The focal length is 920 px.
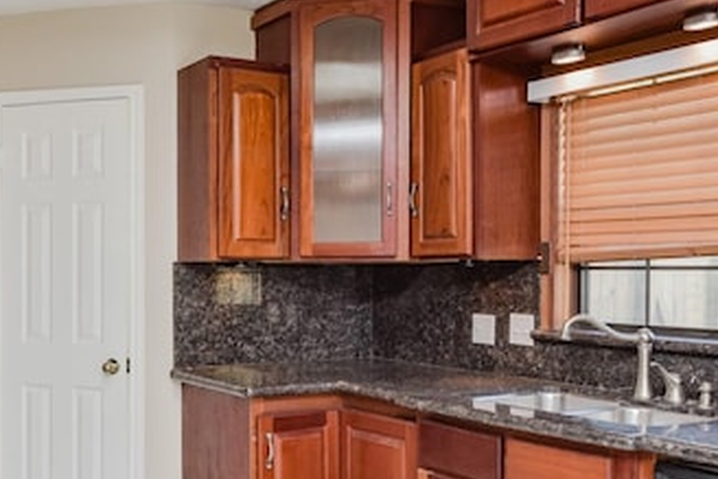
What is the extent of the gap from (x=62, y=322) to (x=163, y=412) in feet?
1.86

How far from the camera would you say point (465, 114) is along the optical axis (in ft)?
10.7

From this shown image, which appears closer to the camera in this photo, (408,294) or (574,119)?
(574,119)

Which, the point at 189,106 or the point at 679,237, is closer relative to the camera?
the point at 679,237

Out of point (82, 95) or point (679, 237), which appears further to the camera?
point (82, 95)

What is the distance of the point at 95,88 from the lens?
3.68m

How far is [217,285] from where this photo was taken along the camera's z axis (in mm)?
3748

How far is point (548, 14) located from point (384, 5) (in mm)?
782

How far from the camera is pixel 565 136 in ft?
11.0

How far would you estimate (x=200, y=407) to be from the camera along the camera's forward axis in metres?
3.50

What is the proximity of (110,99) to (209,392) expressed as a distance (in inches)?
49.5

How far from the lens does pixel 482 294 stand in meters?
3.61

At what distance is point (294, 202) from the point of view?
3541 millimetres

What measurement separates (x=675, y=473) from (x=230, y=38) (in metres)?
2.48

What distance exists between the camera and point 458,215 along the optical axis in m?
3.26

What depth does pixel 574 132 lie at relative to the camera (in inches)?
131

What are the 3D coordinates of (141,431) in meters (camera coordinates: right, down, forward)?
(-0.88, 0.78, 3.61)

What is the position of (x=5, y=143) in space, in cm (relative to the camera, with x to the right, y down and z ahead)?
(-148, -41, 372)

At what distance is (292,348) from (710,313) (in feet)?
5.44

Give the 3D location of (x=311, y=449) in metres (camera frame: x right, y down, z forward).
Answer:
(-0.17, 0.75, 3.27)

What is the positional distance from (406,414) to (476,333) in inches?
26.6
